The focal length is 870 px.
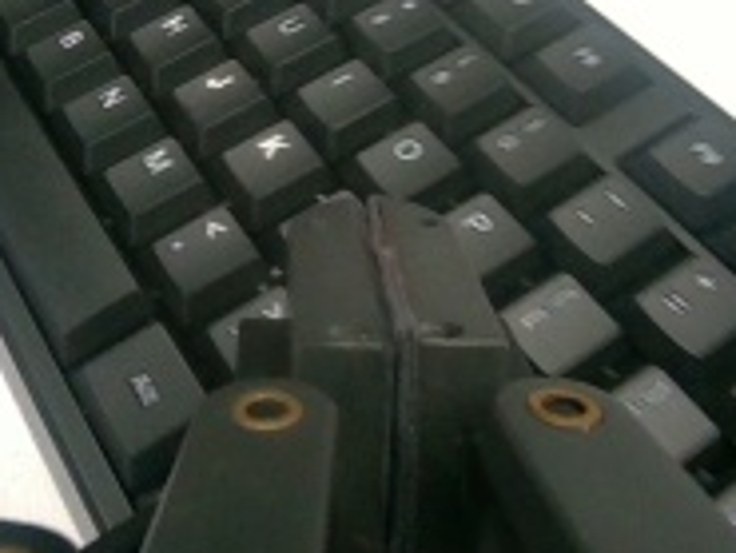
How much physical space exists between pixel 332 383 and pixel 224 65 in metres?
0.10

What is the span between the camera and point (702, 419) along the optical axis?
0.416 feet

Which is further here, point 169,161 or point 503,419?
point 169,161

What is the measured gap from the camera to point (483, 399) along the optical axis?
79 millimetres

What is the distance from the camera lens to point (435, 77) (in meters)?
0.16

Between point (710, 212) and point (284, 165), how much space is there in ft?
0.23

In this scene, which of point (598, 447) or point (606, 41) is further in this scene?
point (606, 41)

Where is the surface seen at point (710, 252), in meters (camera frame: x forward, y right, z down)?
(0.145, 0.054, -0.004)

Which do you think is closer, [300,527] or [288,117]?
[300,527]

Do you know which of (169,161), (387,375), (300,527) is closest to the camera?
(300,527)

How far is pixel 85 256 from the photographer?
0.467ft

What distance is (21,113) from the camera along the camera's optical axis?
0.521ft

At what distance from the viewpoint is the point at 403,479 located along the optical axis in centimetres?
8.1

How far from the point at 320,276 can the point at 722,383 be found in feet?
0.23

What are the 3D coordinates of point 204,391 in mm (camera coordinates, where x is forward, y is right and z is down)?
(135, -26, 18)

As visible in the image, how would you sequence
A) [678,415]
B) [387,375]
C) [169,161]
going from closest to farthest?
[387,375], [678,415], [169,161]

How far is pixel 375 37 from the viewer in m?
0.16

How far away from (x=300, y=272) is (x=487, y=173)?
69 mm

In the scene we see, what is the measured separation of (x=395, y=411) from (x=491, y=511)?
12 mm

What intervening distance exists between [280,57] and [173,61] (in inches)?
0.83

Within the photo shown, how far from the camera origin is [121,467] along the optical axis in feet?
0.42

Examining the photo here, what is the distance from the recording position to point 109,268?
0.14 metres

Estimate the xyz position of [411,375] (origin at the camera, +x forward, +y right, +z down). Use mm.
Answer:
(79, 4, 9)
